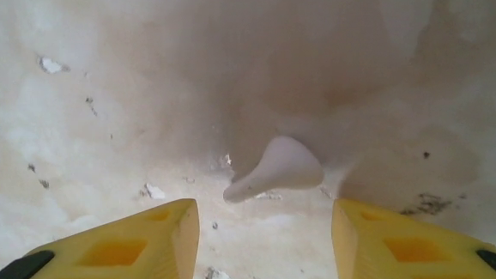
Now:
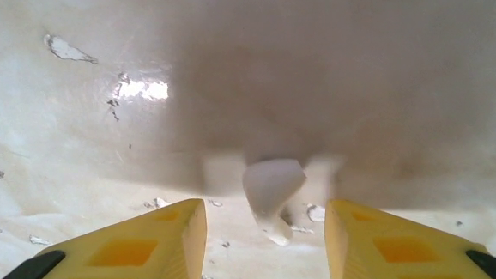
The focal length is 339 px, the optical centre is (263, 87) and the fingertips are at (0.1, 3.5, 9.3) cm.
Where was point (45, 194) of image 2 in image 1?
[76, 197]
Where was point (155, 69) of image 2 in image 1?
[105, 63]
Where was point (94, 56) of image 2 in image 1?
[67, 65]
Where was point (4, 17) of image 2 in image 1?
[14, 53]
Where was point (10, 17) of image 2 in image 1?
[17, 52]
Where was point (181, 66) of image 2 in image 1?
[123, 56]
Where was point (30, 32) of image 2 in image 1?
[29, 59]
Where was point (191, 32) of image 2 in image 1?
[114, 23]
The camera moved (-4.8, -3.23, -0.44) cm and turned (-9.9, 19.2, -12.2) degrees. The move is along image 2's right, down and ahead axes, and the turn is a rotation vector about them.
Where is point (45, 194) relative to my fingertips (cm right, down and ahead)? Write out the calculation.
Match in image 1: (76, 197)
Lens distortion: small
Corrected for the turn = (76, 197) rotated by (9.9, -19.2, 12.2) degrees = (-123, 92)
Shift in x = -123 - 45 = -168 px
Pixels from centre = -123 - 263 = -386 px
Depth = (focal length * move right - pixels from centre * move ahead) / shift = (339 * (-4.8) - (-386) * (-0.44)) / (-168) = (-1627.2 - 169.84) / (-168) = -1797.04 / (-168) = 10.7 cm
Right of the camera = (x - centre x) * depth / focal length = (45 - 263) * 10.7 / 339 = -6.9 cm
Down from the camera = (y - centre y) * depth / focal length = (194 - 87) * 10.7 / 339 = 3.4 cm
From the fingertips = (right, down, depth) - fingertips = (-6.9, 3.4, 10.7) - (0.1, 3.5, 9.3) = (-7.0, -0.1, 1.4) cm
Between the fingers? no
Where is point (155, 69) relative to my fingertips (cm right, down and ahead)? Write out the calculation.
Match in image 1: (105, 63)
Lens distortion: small
Corrected for the turn = (105, 63) rotated by (9.9, -19.2, 12.2) degrees = (-58, -71)
Shift in x = -58 - 155 = -213 px
Pixels from centre = -58 - 263 = -321 px
Depth = (focal length * move right - pixels from centre * move ahead) / shift = (339 * (-4.8) - (-321) * (-0.44)) / (-213) = (-1627.2 - 141.24) / (-213) = -1768.44 / (-213) = 8.3 cm
Right of the camera = (x - centre x) * depth / focal length = (155 - 263) * 8.3 / 339 = -2.6 cm
Down from the camera = (y - centre y) * depth / focal length = (69 - 87) * 8.3 / 339 = -0.4 cm
From the fingertips = (right, down, depth) - fingertips = (-2.6, -0.4, 8.3) - (0.1, 3.5, 9.3) = (-2.7, -3.9, -1.0) cm
Between the fingers? no
